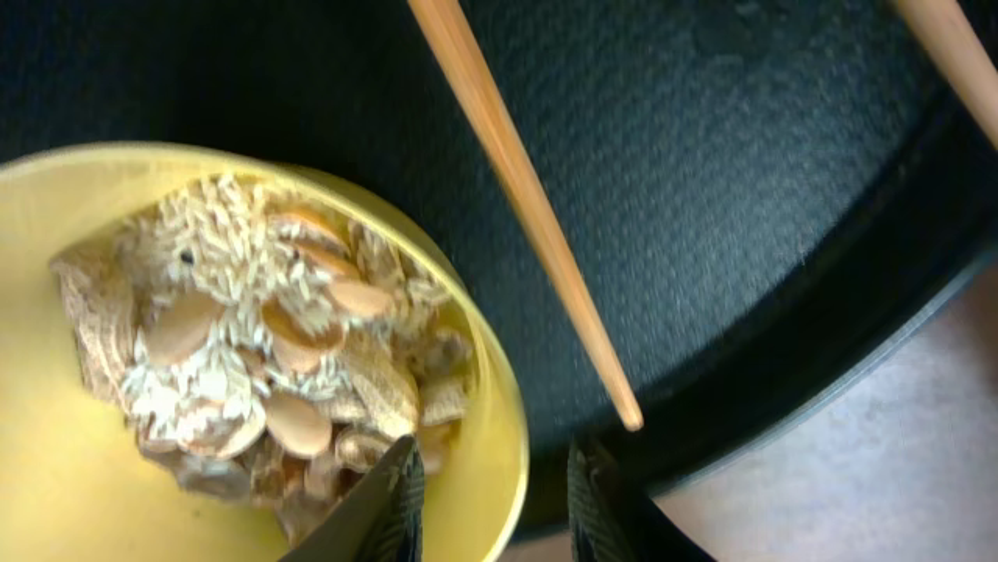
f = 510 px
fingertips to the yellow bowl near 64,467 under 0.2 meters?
Yep

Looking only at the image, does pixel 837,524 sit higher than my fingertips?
Nope

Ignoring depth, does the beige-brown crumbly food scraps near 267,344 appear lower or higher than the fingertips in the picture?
Higher

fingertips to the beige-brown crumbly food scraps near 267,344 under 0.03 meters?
Nope

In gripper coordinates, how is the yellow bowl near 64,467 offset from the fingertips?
0.104 meters left, 0.021 meters down, 0.018 meters forward

